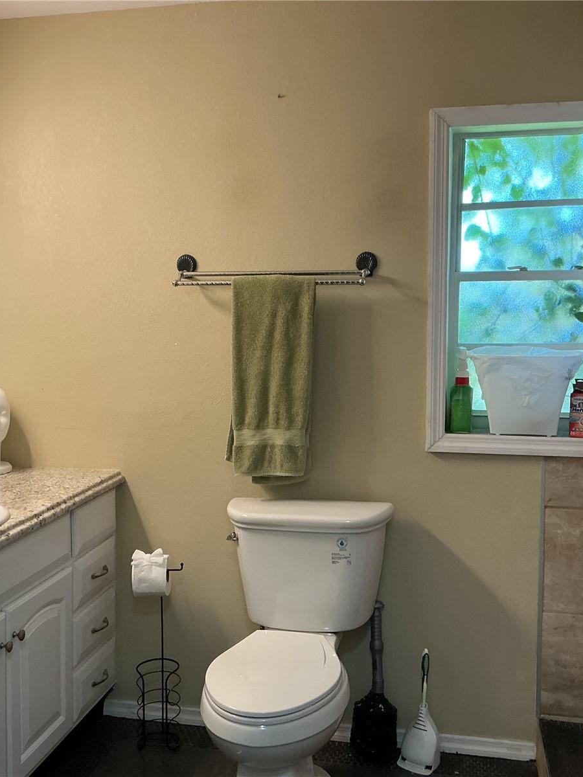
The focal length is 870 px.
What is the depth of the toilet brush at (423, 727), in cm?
263.8
